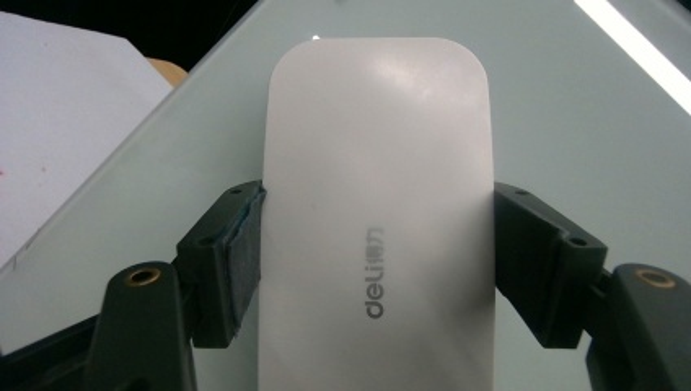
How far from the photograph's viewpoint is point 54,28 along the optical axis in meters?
0.35

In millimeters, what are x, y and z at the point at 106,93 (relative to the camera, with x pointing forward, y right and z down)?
(334, -226, -98)

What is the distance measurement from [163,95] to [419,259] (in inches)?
15.81

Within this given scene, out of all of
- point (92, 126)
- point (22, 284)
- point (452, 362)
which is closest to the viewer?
point (452, 362)

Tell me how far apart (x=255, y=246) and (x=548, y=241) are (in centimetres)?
6.8

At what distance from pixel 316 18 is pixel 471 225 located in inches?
3.60

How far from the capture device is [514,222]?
0.285ft

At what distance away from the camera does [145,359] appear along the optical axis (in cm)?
5.0

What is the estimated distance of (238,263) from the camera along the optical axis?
0.255ft

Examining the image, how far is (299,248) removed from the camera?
0.10 metres

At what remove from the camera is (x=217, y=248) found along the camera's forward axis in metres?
0.07

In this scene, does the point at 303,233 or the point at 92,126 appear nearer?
the point at 303,233

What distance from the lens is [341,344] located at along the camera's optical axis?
9.2 centimetres

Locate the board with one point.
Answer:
(561, 106)

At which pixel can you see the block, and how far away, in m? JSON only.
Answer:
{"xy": [378, 181], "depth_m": 0.097}

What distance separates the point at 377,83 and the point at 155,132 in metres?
0.09

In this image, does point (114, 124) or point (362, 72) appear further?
point (114, 124)

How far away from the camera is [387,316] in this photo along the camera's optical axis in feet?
0.30

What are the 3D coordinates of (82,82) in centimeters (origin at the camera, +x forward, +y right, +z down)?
(32.2, -24.0, -10.5)
